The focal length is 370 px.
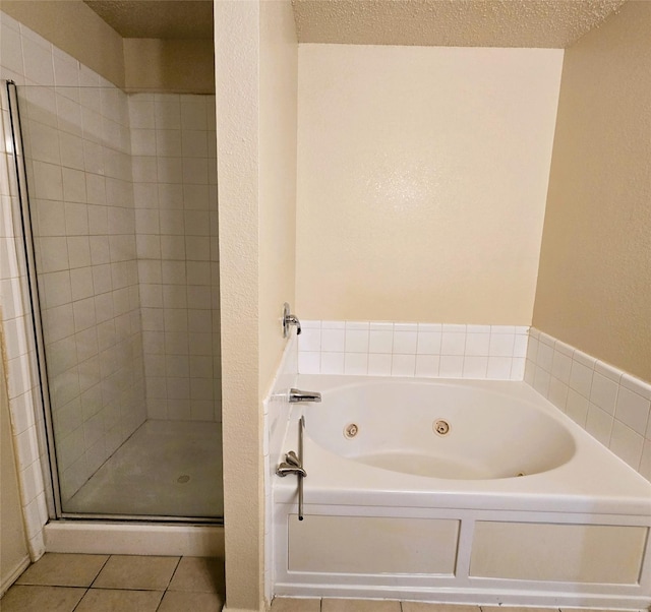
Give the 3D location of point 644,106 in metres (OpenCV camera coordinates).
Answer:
(1.10, -0.69, 1.28)

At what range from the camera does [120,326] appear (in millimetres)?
2092

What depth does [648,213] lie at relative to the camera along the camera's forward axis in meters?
1.25

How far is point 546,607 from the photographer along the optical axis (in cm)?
127

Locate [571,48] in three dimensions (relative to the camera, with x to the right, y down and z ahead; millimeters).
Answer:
(1138, -1194, 1713)

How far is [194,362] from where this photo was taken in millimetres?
2385

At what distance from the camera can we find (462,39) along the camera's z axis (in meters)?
1.69

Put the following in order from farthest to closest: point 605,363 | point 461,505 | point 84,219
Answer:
1. point 84,219
2. point 605,363
3. point 461,505

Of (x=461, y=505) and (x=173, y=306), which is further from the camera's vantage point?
(x=173, y=306)

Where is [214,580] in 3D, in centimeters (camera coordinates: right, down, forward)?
(-40, 100, 134)

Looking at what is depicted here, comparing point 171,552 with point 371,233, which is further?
point 371,233

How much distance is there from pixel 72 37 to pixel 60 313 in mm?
1237

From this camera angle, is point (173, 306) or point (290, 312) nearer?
point (290, 312)

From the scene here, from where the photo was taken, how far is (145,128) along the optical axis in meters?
2.16

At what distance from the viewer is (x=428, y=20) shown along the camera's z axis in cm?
155

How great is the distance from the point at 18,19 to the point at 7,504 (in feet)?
5.71

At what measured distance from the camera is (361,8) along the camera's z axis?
4.87 feet

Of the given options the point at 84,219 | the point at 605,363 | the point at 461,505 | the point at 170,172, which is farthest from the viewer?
the point at 170,172

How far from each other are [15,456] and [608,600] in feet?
6.99

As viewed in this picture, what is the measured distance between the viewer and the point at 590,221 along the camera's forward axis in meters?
1.53

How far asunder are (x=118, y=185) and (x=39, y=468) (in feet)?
4.71

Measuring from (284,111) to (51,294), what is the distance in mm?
1181

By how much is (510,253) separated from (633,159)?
67 cm
